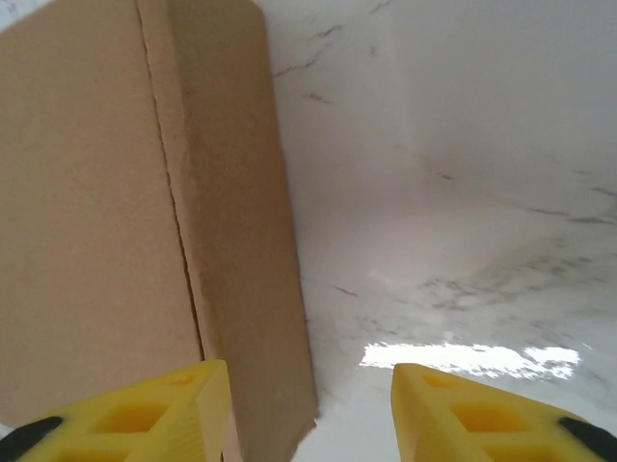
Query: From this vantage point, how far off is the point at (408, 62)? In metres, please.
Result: 0.116
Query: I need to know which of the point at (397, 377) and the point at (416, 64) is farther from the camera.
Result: point at (416, 64)
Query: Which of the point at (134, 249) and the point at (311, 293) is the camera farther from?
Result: point at (311, 293)
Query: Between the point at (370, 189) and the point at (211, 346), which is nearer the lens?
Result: point at (211, 346)
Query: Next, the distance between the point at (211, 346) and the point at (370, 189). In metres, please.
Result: 0.071
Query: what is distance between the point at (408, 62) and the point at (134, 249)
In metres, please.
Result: 0.101
